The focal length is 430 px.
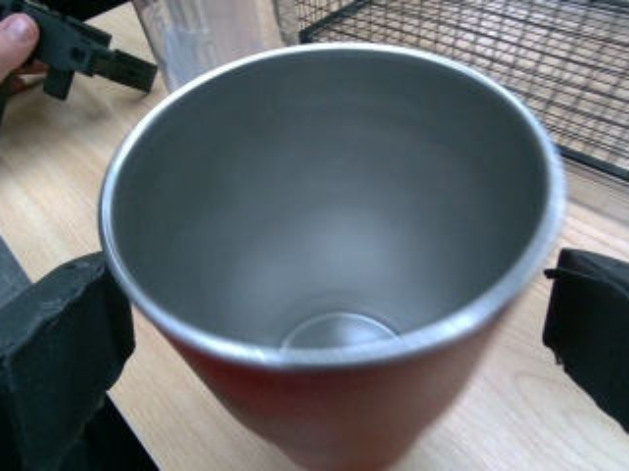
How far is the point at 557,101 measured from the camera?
0.29 metres

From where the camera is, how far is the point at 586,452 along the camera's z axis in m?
0.16

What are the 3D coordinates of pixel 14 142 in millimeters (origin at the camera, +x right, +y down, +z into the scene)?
(-239, -75, 332)

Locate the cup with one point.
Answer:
[329, 244]

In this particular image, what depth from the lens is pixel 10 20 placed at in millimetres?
259

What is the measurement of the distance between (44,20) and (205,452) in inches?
11.20

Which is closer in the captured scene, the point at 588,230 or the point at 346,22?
the point at 588,230

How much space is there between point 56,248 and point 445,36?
340 mm

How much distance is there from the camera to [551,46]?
33.5cm

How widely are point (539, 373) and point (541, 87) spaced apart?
8.49 inches

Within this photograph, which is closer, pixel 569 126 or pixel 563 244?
pixel 563 244

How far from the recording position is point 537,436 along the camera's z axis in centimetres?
16.7

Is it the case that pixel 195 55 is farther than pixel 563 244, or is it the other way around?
pixel 563 244

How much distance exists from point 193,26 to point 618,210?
23.2cm

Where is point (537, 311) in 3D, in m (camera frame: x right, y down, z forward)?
(0.103, 0.035, 0.200)

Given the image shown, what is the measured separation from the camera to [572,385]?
178 mm

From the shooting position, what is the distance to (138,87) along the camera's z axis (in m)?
0.33

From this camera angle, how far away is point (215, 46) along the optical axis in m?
0.18
